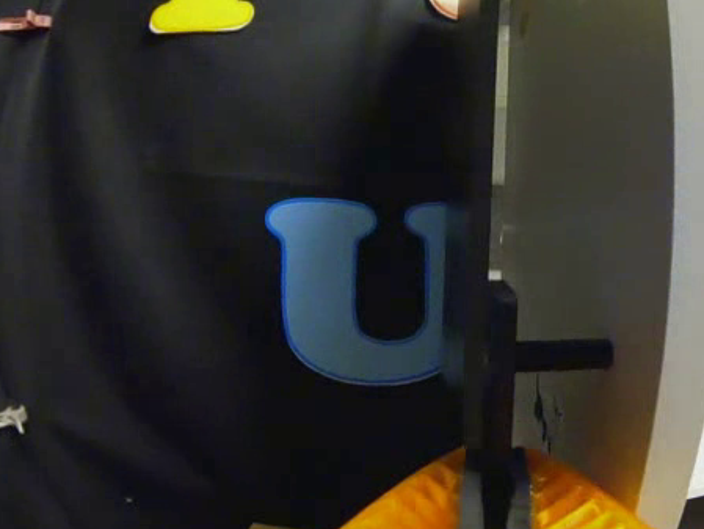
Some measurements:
**Pixel (391, 49): more than 11 centimeters from the lens or not? Write 1 for yes and 0 for no.**
1

**what depth is pixel (388, 124) at
Report lengths in centimeters.**
19.2 centimeters

**Tell me how far it is between pixel (105, 215) and pixel (182, 22). Report lengths in centimeters.**
10.2 centimeters

**If you measured straight from pixel (179, 456) to pixel (279, 440) with a ruler, what would you get? Report lengths in centimeters.**
6.1 centimeters

